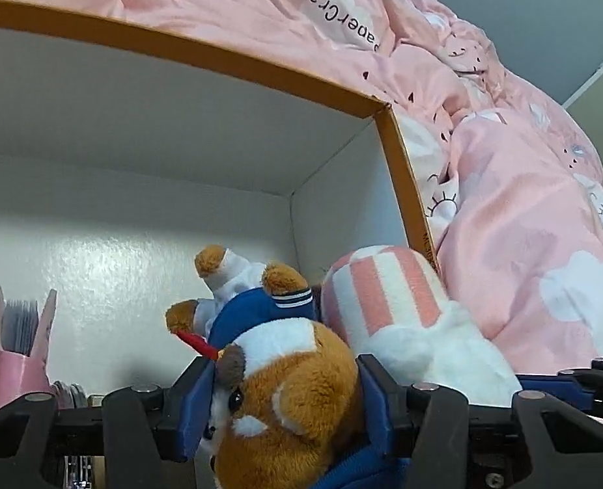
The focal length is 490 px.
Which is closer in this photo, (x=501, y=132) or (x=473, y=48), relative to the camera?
(x=501, y=132)

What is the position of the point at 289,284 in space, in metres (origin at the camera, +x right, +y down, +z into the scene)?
(-0.004, 0.014, 0.171)

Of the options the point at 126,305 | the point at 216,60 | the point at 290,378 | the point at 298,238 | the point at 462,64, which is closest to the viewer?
the point at 290,378

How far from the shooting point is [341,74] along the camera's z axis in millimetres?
467

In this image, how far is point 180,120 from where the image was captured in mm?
266

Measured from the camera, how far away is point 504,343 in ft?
1.16

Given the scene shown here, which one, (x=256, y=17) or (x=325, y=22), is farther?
(x=325, y=22)

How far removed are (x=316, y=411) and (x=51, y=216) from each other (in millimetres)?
205

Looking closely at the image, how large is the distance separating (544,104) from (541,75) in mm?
840

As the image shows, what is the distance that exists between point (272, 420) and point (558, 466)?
86 millimetres

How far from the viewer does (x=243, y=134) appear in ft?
0.95

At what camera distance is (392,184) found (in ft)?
0.90

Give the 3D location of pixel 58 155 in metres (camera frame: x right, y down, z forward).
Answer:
(-0.148, -0.055, 0.267)

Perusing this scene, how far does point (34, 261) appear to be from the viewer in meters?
0.24

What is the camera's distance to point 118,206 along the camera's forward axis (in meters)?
0.28

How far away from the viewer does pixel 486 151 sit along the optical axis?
1.759 feet

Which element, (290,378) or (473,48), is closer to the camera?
(290,378)

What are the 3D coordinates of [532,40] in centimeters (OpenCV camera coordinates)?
(104.3, -91.8, 187.3)

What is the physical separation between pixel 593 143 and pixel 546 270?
6.954 feet

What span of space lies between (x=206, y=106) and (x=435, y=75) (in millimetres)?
562

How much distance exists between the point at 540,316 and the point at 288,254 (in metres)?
0.21

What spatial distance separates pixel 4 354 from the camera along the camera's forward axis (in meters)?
0.15

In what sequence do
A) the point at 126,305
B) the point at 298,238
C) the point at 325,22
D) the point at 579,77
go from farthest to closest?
1. the point at 579,77
2. the point at 325,22
3. the point at 298,238
4. the point at 126,305
